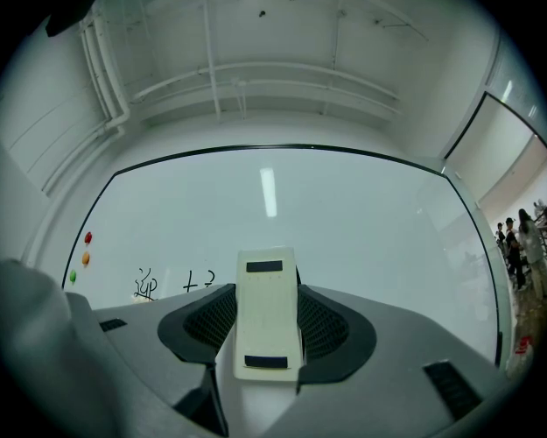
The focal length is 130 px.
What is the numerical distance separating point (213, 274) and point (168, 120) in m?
2.484

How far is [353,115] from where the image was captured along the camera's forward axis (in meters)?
1.468

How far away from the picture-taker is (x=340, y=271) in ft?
0.441

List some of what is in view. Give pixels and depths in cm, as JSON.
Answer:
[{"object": "white eraser", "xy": [269, 314], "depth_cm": 9.5}]

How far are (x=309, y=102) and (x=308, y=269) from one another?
209.3cm

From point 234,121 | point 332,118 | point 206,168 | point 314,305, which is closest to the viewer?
point 314,305

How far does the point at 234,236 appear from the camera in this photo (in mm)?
159

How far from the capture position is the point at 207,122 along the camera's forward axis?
124.0cm

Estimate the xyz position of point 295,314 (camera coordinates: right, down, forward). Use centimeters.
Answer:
(1.8, 7.8, 9.5)

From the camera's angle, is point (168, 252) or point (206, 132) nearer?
point (168, 252)

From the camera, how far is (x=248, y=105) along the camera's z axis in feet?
4.653

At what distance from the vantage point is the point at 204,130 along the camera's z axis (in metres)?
1.121

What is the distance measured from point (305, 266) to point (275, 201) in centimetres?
9.6

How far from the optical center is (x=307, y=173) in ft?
0.721

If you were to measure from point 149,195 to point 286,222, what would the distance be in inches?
10.72

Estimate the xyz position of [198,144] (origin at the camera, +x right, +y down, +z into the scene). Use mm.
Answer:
(-650, -654, 965)

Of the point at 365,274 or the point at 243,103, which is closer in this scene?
the point at 365,274

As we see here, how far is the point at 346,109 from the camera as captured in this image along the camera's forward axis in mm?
1424
